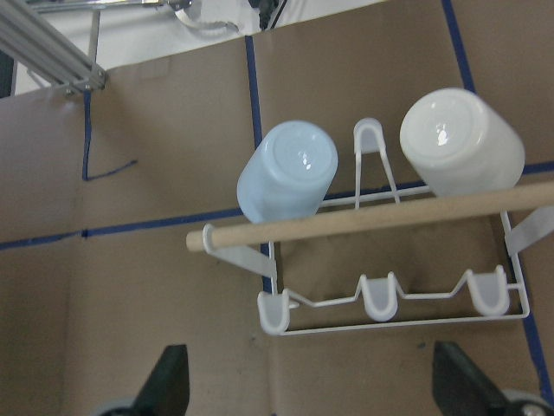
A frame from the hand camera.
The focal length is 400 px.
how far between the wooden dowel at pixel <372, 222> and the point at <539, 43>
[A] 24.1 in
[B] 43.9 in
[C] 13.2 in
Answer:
[C]
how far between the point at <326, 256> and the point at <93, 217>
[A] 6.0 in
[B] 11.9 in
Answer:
[B]
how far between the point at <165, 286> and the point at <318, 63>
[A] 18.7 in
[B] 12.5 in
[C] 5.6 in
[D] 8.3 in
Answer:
[B]
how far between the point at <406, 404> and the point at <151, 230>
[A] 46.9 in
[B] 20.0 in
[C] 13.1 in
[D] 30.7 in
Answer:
[C]
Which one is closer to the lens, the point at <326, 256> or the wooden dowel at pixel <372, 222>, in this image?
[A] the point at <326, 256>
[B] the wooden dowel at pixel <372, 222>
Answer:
[B]
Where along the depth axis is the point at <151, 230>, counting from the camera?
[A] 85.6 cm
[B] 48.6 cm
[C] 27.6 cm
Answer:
[B]
